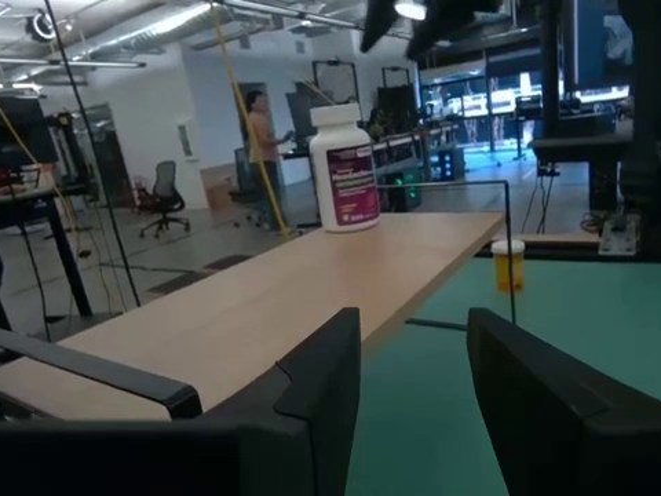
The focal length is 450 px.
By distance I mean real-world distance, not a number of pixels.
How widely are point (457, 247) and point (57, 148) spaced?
3.073 meters

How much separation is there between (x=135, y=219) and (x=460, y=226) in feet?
17.694

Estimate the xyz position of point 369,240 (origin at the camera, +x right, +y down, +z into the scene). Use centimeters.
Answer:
(3.9, -0.8, 43.8)

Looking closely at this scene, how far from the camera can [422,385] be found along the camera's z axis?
1.440 ft

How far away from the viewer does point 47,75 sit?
4925 millimetres

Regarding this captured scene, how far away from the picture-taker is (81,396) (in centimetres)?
21.9

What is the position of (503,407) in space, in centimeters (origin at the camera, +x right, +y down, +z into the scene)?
(3.2, 3.0, 8.0)

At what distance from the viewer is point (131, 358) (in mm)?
258

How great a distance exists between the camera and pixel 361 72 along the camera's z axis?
15.294 feet

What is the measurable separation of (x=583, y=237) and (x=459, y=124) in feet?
12.091

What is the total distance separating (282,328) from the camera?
27.1cm

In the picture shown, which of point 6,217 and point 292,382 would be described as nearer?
point 292,382

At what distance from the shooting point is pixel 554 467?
6.2 cm

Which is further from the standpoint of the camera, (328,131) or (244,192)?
(244,192)

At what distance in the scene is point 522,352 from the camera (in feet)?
0.248

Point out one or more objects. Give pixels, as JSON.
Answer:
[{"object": "small orange vial", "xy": [508, 265]}]

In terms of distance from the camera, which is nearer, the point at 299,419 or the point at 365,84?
the point at 299,419

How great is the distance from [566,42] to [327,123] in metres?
1.077
